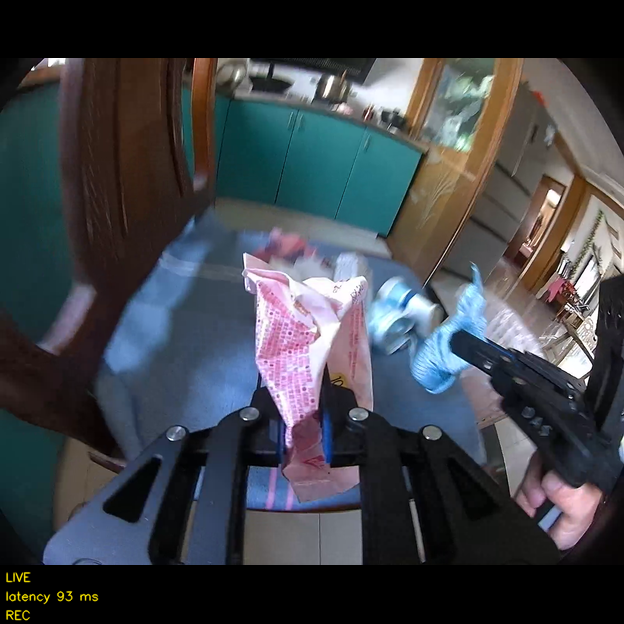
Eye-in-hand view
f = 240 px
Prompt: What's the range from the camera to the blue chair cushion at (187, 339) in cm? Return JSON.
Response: {"value_cm": 22.2}

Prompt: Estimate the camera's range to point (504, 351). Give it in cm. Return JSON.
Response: {"value_cm": 11.3}

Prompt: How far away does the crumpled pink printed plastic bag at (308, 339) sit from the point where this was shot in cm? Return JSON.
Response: {"value_cm": 9.2}

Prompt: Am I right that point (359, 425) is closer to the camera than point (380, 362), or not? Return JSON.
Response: {"value": true}

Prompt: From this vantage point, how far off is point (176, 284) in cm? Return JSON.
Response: {"value_cm": 27.3}

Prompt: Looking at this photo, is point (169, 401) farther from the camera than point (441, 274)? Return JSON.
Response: {"value": false}

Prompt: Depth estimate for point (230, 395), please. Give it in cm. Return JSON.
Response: {"value_cm": 19.4}

